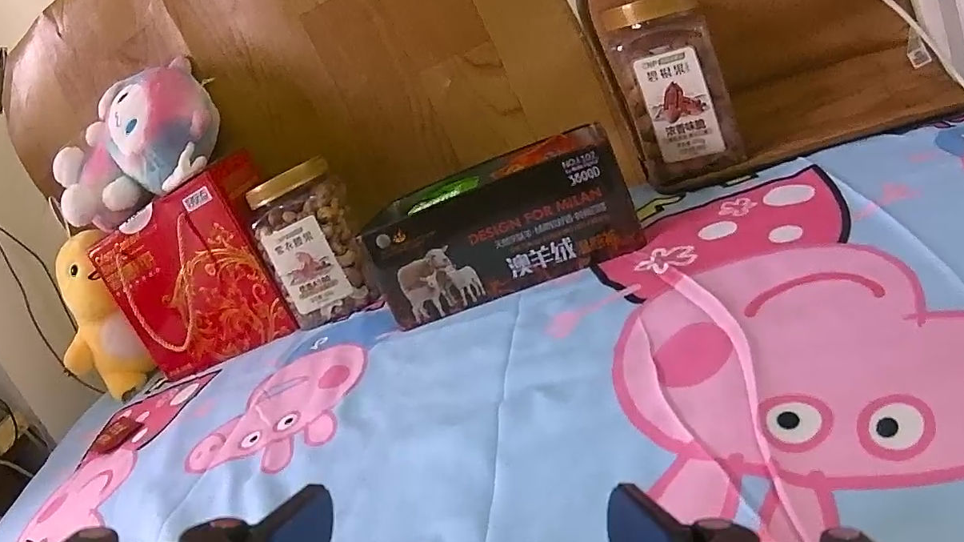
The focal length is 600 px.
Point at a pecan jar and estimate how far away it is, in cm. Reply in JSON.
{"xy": [658, 46], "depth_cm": 43.8}
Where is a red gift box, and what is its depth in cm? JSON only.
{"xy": [183, 271], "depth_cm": 57.7}
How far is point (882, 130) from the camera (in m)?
0.40
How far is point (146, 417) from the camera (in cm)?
58.4
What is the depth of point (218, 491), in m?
0.37
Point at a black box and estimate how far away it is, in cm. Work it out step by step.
Pixel: (530, 216)
Opposite edges: (374, 271), (623, 182)
Span in the image = √((623 - 374)² + (271 - 182)²) = 264 px
Actual span ≈ 19.4 cm
Depth = focal length × actual span / span in the image = 600 × 19.4 / 264 = 44.1 cm
